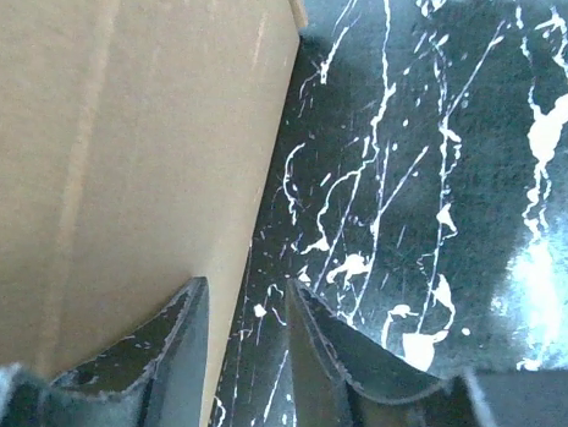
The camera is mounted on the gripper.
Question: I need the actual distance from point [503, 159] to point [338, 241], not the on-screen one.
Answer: roughly 80 millimeters

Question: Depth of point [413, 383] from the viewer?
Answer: roughly 72 millimeters

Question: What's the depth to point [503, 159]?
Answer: roughly 208 millimeters

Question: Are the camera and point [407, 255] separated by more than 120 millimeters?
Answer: yes

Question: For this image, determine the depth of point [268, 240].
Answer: roughly 247 millimeters

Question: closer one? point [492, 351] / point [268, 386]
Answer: point [492, 351]

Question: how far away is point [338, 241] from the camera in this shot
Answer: roughly 234 millimeters

